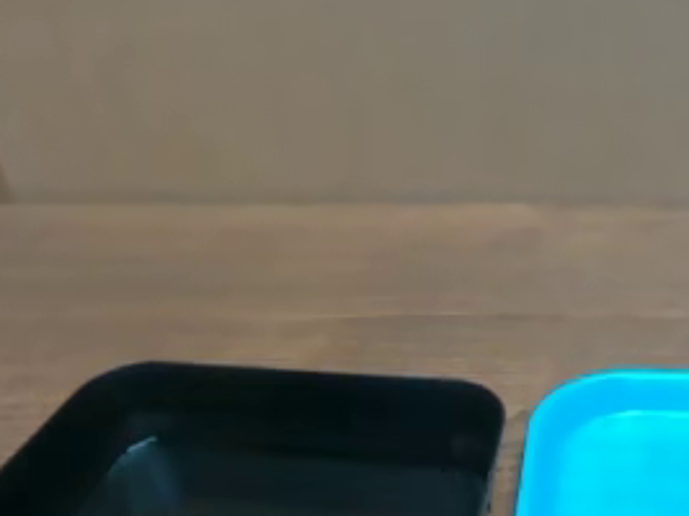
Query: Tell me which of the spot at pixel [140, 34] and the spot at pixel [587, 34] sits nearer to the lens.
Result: The spot at pixel [587, 34].
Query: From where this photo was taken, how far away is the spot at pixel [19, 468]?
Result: 340 mm.
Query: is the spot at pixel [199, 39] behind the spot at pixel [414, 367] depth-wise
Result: Yes.
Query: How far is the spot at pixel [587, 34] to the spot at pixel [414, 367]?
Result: 268 mm.
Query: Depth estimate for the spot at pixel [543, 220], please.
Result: 572 mm.
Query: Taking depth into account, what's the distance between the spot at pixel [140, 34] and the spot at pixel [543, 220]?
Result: 316 mm.
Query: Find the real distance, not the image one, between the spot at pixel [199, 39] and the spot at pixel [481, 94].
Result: 203 mm.
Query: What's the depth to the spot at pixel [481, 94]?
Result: 588 mm.
